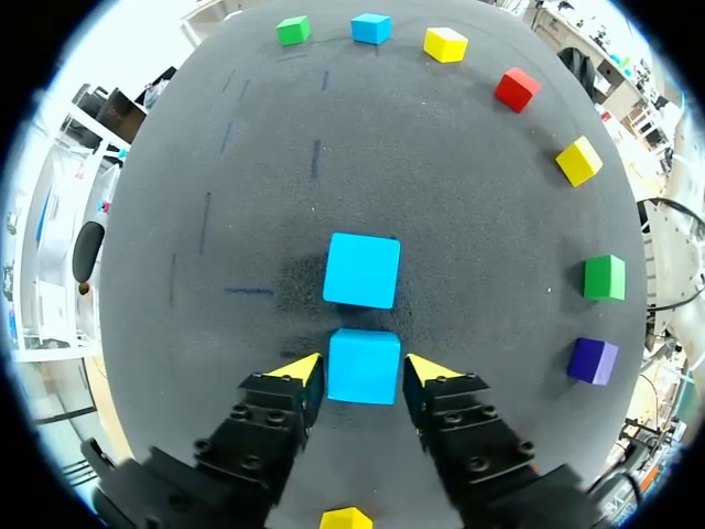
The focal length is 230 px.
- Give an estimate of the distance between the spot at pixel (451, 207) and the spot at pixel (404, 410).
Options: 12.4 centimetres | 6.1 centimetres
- 12.4 centimetres
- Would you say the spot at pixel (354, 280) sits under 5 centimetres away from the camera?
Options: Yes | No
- No
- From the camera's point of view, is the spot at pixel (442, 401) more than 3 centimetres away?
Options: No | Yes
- Yes
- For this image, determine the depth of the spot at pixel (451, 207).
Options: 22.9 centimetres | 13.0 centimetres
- 13.0 centimetres
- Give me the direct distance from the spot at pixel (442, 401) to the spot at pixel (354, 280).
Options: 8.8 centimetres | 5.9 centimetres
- 5.9 centimetres
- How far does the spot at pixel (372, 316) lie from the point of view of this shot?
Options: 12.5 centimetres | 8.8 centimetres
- 12.5 centimetres
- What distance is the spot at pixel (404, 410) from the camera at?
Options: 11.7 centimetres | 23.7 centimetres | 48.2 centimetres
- 11.7 centimetres
